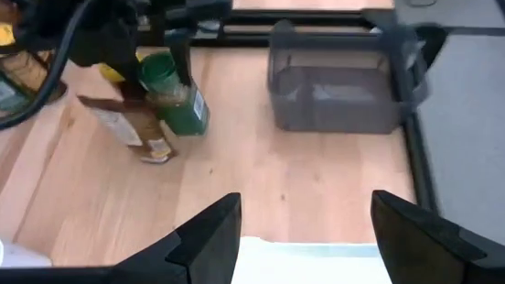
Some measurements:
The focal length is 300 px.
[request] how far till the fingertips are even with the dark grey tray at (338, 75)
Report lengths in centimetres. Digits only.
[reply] 39.1
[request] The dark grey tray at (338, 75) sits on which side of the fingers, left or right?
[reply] right
